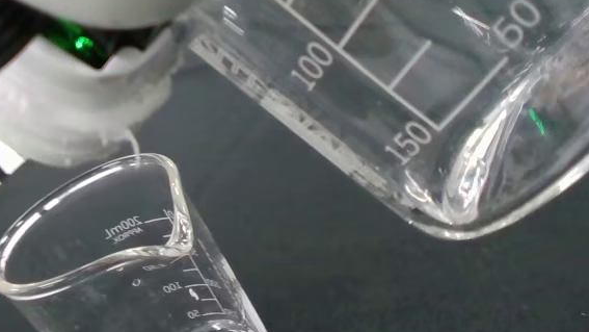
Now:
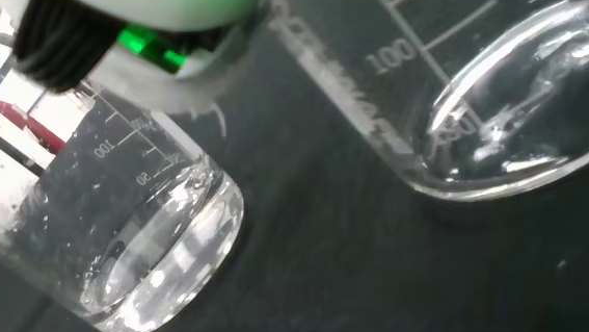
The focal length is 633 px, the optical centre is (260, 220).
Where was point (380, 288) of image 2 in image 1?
out of view
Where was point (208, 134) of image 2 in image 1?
[232, 255]
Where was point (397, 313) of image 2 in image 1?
out of view
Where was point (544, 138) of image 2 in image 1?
out of view
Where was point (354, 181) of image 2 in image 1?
out of view
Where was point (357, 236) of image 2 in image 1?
out of view
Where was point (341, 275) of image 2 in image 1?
out of view
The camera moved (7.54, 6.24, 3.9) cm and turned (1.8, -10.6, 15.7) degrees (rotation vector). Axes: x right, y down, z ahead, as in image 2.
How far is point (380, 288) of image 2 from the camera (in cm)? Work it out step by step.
Match in image 1: out of view, so can't triangulate
Depth ≈ 12.8 cm
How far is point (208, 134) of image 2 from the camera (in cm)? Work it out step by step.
Match in image 1: (232, 255)
Lens distortion: small
Corrected for the turn = (232, 255) rotated by (-1.8, 10.6, -15.7) degrees = (362, 265)
Shift in x = 362 − 208 = 154 px
Pixels from centre = 362 − 260 = 102 px
Depth = (focal length × move right − pixels from centre × move ahead) / shift = (633 × 7.54 − 102 × 3.9) / 154 = (4772.82 − 397.8) / 154 = 4375.02 / 154 = 28.4 cm
